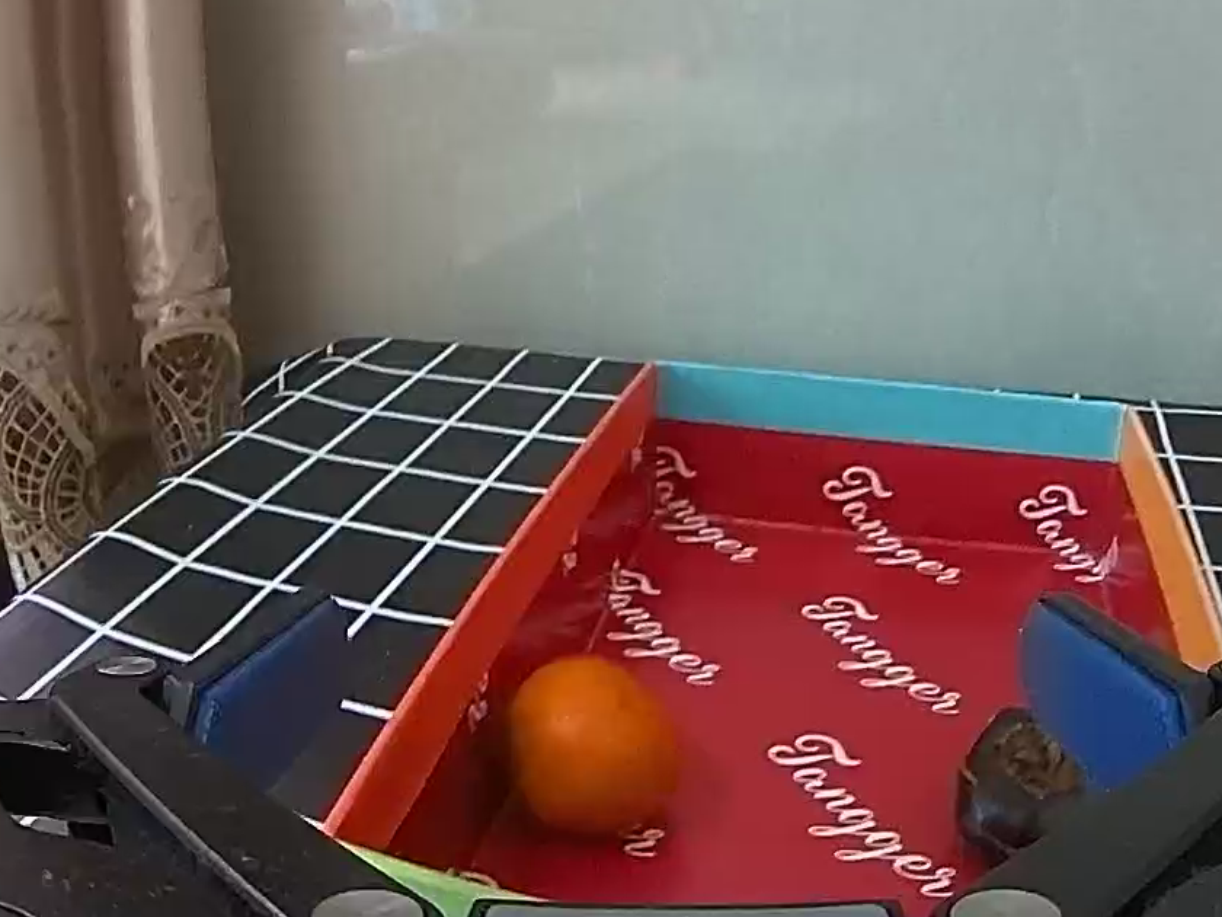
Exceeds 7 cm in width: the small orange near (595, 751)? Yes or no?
No.
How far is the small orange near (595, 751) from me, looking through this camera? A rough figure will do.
Depth: 23 cm.
